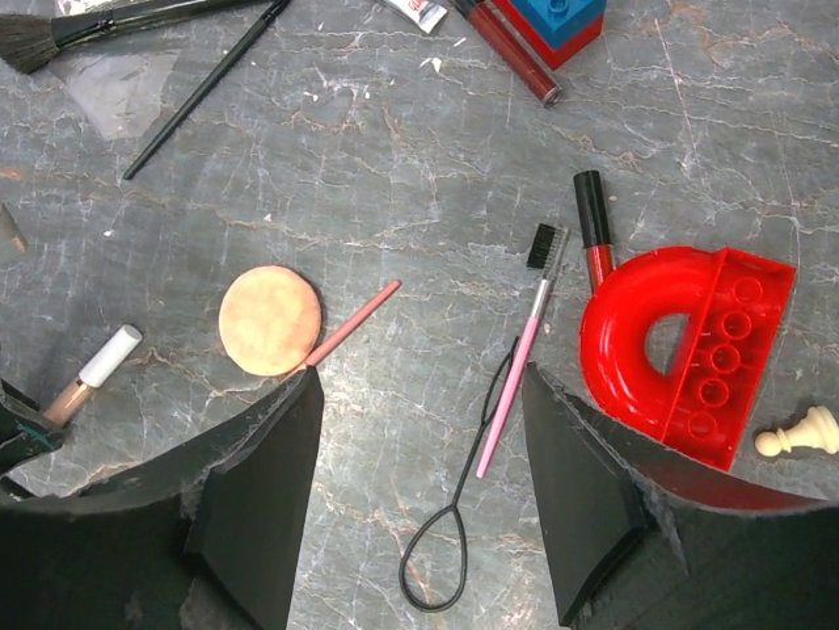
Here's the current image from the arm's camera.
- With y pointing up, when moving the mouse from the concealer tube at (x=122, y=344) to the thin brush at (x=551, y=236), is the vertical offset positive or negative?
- Positive.
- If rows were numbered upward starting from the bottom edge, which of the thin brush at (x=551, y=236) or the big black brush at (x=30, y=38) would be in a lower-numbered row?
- The thin brush.
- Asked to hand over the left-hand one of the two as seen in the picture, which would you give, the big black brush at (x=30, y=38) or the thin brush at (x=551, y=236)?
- The big black brush.
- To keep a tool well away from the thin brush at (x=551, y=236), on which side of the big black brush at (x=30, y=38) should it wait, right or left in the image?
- Left.
